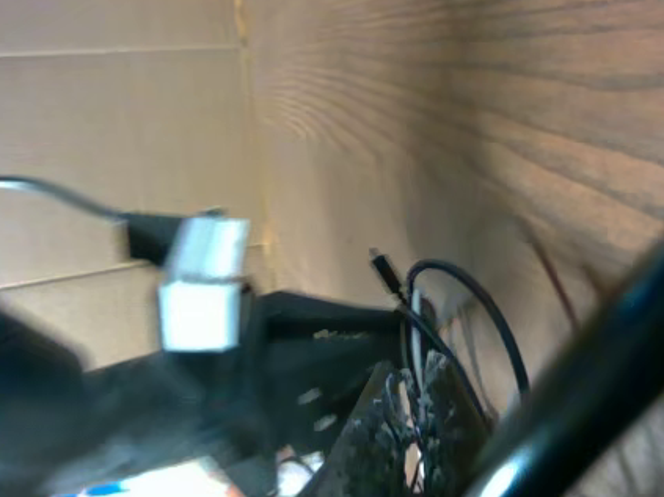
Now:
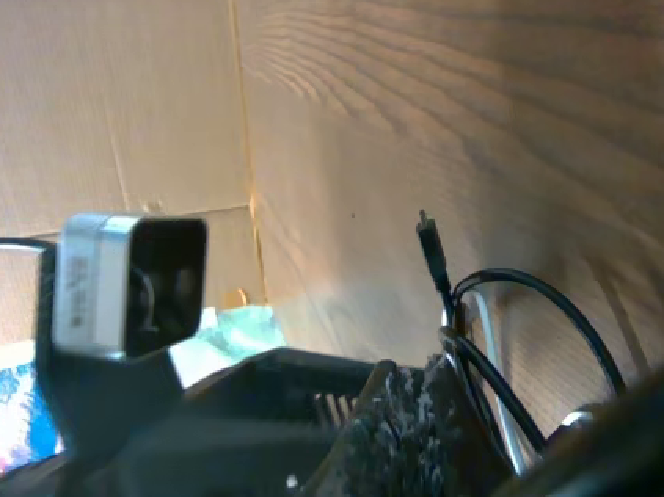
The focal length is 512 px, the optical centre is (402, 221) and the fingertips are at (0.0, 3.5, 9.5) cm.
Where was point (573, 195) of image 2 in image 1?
[499, 199]
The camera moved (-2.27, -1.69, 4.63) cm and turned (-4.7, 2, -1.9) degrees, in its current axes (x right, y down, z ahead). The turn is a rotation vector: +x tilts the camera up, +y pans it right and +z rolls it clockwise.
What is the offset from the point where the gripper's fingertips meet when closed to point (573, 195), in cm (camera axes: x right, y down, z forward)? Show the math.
In image 1: (499, 199)
Lens distortion: small
Corrected for the turn = (499, 199) rotated by (4.7, -2, 1.9) degrees = (483, 160)
Shift in x = 483 - 573 = -90 px
Pixels from centre = 483 - 402 = 81 px
Depth = (focal length · move right - pixels from centre · move ahead) / shift = (512 · (-2.27) - 81 · 4.63) / (-90) = (-1162.24 - 375.03) / (-90) = -1537.27 / (-90) = 17.1 cm
Right of the camera = (x - centre x) · depth / focal length = (573 - 402) · 17.1 / 512 = 5.7 cm
Down from the camera = (y - centre y) · depth / focal length = (195 - 221) · 17.1 / 512 = -0.9 cm
Offset = (right, down, depth) - fingertips = (5.7, -0.9, 17.1) - (0.0, 3.5, 9.5) = (5.7, -4.4, 7.6) cm
Between the fingers? no
